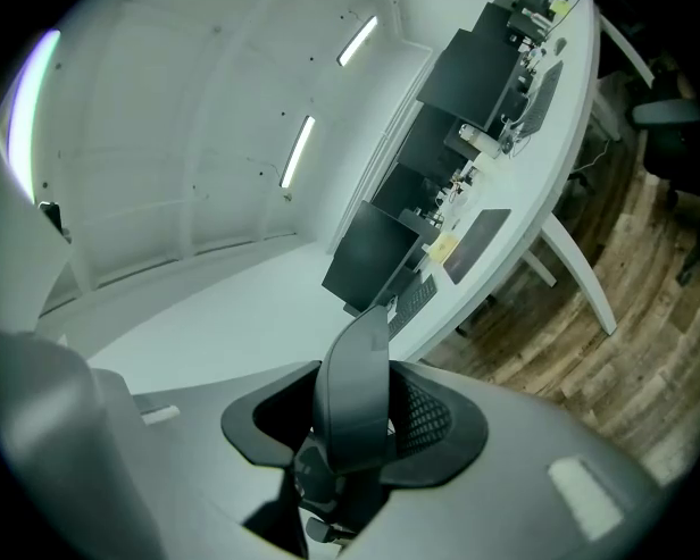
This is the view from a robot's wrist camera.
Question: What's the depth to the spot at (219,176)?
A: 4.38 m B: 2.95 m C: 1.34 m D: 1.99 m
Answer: D

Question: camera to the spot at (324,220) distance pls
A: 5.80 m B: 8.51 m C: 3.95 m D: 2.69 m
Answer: C

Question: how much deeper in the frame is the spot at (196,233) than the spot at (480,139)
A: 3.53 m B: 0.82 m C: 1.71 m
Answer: C

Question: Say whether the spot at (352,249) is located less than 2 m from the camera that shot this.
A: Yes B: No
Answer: A

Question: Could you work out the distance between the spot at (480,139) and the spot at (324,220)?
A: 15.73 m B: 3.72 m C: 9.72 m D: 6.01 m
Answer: B

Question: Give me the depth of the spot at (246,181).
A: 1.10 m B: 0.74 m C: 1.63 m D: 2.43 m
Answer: D

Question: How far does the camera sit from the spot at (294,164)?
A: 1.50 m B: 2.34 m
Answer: B

